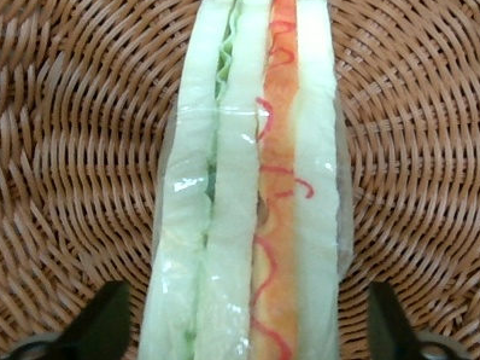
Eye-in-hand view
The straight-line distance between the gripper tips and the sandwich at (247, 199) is 5 cm.
